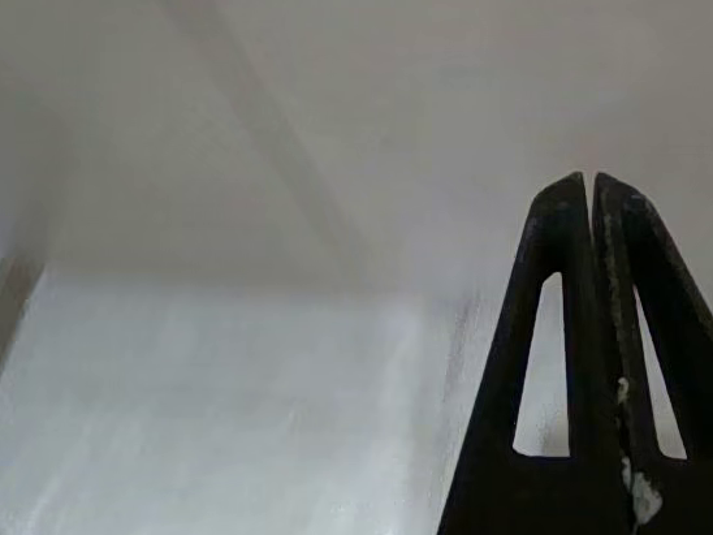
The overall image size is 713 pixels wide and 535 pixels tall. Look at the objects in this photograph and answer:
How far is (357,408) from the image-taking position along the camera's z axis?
1.026m

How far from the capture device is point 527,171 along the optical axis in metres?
0.572

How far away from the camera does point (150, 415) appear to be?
109.0 centimetres

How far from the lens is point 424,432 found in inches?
39.51

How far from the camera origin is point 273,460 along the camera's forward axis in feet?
3.457

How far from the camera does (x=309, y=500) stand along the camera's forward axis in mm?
1025

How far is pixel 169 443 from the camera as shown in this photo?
1.095 meters

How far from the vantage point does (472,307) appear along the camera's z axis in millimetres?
794

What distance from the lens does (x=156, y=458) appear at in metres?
1.092
